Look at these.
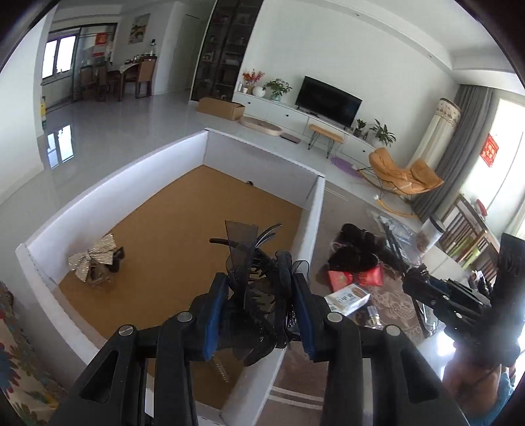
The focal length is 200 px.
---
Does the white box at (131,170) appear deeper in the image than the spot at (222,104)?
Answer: Nope
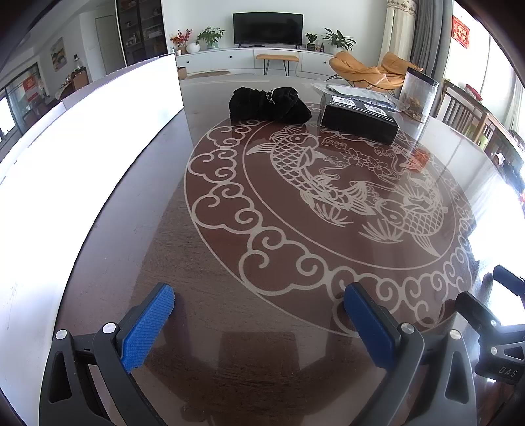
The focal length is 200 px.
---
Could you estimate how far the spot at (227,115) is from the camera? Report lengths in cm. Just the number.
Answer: 24.2
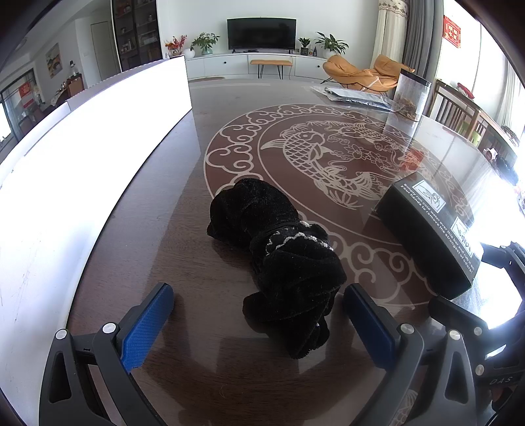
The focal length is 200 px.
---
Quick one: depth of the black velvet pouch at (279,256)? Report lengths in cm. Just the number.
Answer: 8.1
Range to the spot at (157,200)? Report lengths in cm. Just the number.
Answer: 15.9
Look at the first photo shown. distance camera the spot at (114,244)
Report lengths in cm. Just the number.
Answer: 22.1
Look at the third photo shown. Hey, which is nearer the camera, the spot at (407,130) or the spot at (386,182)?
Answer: spot at (386,182)
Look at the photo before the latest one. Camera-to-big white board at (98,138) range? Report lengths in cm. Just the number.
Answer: 12.8
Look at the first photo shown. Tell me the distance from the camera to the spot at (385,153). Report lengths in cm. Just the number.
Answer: 190.1
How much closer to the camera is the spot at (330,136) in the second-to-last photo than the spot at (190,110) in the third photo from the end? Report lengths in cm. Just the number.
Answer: 242.7
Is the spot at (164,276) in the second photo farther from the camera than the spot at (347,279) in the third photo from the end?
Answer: Nope
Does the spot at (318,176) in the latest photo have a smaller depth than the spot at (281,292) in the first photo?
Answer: Nope
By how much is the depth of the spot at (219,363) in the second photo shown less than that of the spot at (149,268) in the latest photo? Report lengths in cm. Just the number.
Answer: 3.2
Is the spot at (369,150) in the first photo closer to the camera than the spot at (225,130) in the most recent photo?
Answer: Nope
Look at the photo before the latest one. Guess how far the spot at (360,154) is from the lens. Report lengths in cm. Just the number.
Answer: 19.3
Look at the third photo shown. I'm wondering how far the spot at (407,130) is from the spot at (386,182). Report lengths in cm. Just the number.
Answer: 22.7
